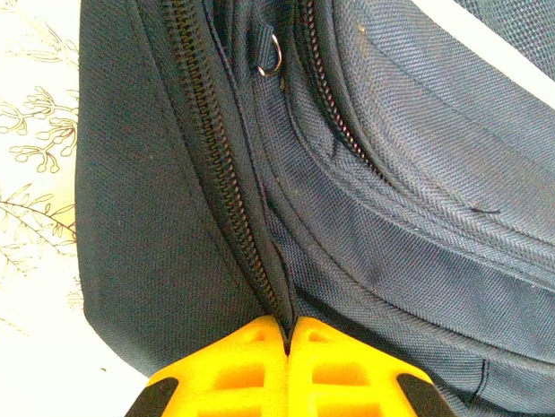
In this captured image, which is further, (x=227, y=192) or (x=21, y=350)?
(x=21, y=350)

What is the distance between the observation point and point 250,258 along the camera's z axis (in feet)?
0.356

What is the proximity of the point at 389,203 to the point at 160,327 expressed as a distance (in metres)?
0.095

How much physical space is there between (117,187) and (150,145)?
1.8 cm

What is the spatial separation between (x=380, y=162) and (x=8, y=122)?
134 millimetres

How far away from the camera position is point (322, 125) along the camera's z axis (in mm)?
124

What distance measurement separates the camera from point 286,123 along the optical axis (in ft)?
0.411

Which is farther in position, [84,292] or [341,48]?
[84,292]

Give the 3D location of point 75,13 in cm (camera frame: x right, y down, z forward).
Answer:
(-7.8, -7.6, 13.5)

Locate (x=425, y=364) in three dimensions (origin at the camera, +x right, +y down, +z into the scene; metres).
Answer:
(0.063, 0.067, 0.148)

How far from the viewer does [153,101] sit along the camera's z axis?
0.110m

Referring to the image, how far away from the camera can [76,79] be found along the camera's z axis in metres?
0.136

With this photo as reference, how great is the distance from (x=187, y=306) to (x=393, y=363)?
2.94 inches

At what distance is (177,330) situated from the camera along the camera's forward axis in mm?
122

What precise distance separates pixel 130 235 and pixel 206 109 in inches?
1.98

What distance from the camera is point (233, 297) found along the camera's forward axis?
11.8 centimetres

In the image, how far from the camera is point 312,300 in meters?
0.134

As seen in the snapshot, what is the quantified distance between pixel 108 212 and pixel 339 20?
9.9cm

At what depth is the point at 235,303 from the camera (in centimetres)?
11.8

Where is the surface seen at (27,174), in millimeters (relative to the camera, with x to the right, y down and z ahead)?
(-92, -12, 128)

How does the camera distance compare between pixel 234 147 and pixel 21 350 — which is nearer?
pixel 234 147

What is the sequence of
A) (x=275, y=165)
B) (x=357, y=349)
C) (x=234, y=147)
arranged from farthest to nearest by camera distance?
(x=275, y=165), (x=234, y=147), (x=357, y=349)

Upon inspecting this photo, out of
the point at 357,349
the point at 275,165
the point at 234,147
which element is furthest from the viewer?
the point at 275,165
